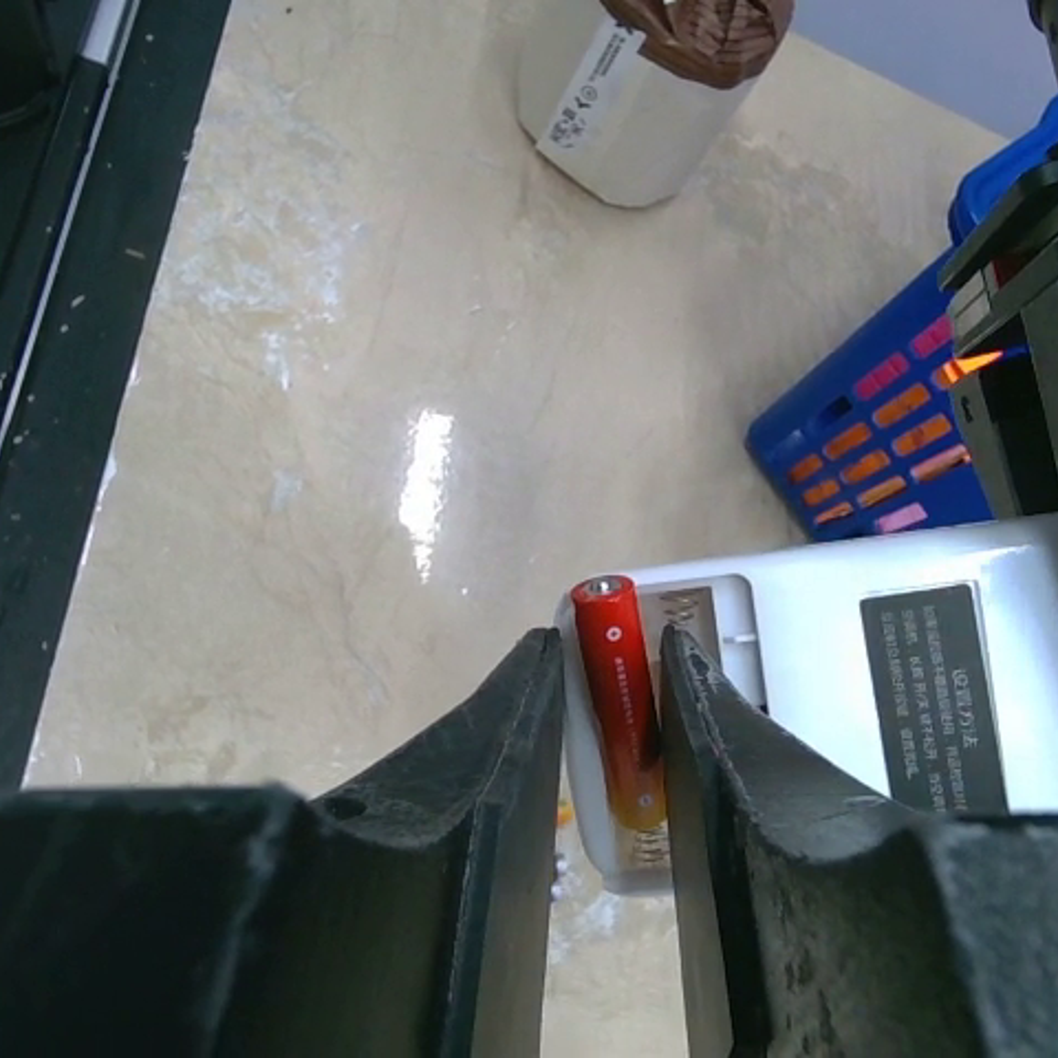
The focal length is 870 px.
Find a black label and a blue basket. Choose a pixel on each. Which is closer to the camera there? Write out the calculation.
Black label: at (922, 633), depth ≈ 13.2 cm
Blue basket: at (858, 446), depth ≈ 41.9 cm
Compare the depths: 13.2 < 41.9
Closer to the camera: black label
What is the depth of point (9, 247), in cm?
35.1
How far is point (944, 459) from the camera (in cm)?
38.1
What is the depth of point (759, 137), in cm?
55.7
